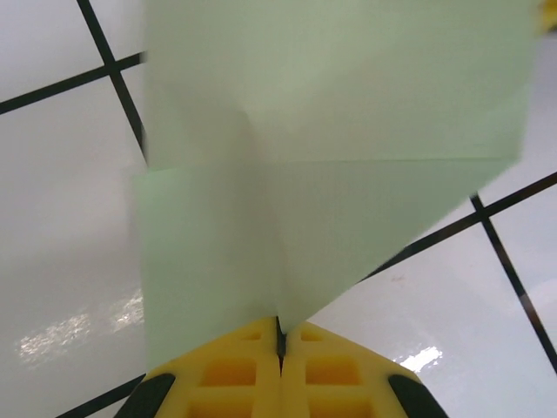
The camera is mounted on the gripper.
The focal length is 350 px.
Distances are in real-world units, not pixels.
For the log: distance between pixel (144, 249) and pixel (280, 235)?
The distance from pixel (144, 249) to pixel (280, 235) is 4.5cm.
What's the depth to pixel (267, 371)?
Seen from the camera, pixel (267, 371) lies at a depth of 6.4cm.
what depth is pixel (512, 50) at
From where the picture was taken, pixel (512, 50) is about 13.0cm away.
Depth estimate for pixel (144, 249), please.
From where the picture was taken, pixel (144, 249) is about 11.2cm away.
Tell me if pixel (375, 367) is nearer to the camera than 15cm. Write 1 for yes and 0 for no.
1
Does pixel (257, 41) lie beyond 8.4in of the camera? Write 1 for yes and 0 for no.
0
